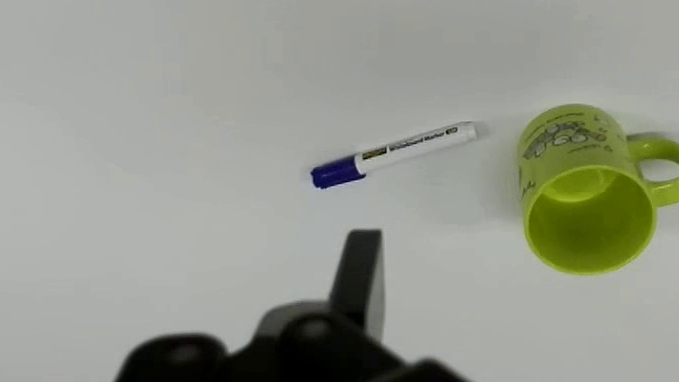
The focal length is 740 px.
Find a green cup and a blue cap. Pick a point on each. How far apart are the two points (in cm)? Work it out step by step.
Green cup: at (588, 199), depth ≈ 56.1 cm
Blue cap: at (334, 173), depth ≈ 56.0 cm
Offset across the image ≈ 19.4 cm
Depth offset = 56.1 − 56.0 = 0.1 cm
Total distance = √(offset across the image² + depth offset²) = √(19.4² + 0.1²) = 19.4 cm
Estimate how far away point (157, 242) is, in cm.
61.5
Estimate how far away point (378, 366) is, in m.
0.105
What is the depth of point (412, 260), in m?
0.615
